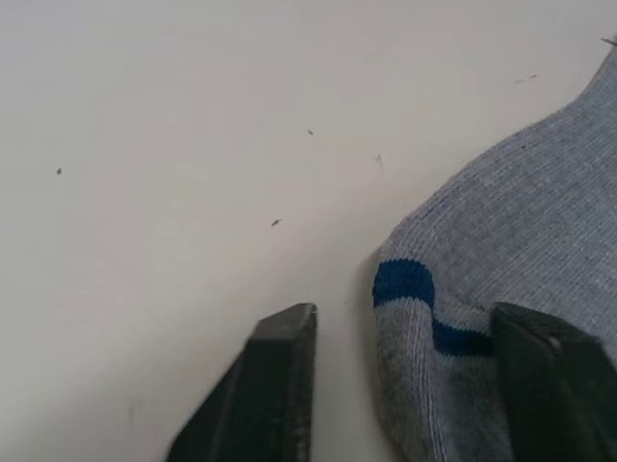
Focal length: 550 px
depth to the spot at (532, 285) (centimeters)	10.5
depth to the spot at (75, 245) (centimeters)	10.7
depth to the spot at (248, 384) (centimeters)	6.9
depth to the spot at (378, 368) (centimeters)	9.5
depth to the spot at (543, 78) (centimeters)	16.0
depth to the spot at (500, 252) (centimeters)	10.8
